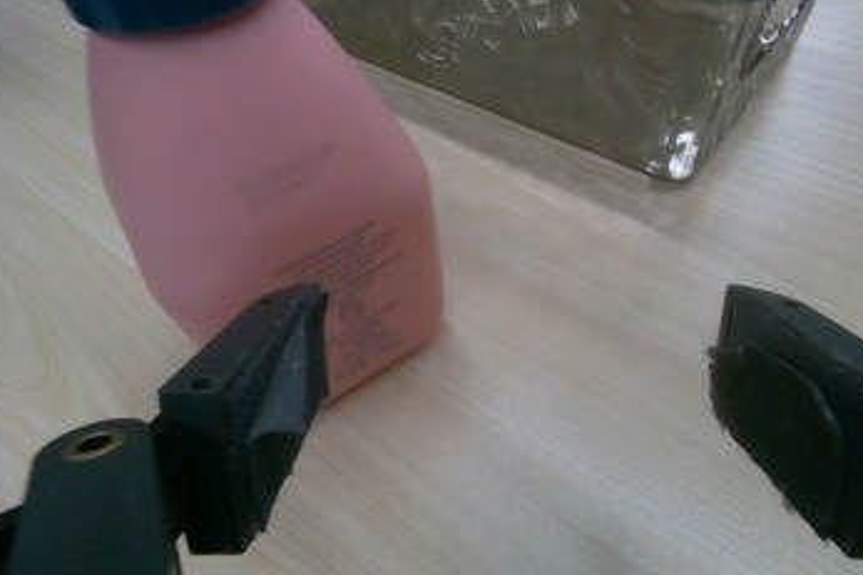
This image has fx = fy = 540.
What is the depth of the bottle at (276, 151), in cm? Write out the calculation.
True span ~ 5.9 cm
Opposite edges: (121, 219), (383, 105)
Apparent span = sqrt((383 - 121)**2 + (219 - 105)**2) = 286 px
Depth = focal length * true span / apparent span = 540 * 5.9 / 286 = 11.1 cm
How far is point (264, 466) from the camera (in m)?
0.07
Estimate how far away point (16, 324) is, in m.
0.20
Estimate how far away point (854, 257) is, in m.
0.20
